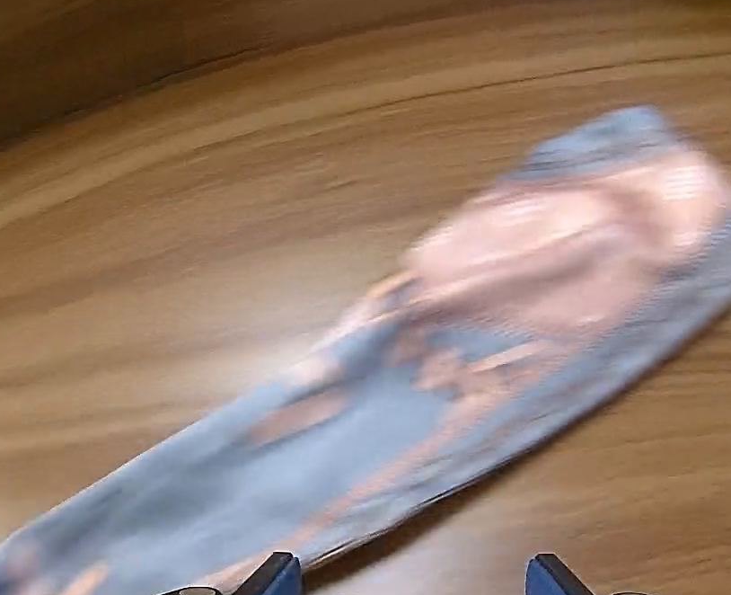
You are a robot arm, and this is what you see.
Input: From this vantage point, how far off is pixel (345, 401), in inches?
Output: Around 9.9 inches.
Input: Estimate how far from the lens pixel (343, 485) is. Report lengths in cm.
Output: I'd say 23.1 centimetres.
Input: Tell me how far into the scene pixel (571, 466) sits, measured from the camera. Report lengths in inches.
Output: I'd say 8.4 inches.
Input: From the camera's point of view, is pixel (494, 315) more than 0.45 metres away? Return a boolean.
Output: False
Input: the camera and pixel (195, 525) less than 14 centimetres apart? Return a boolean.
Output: False
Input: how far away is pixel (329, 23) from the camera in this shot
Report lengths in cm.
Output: Its depth is about 42.9 centimetres.
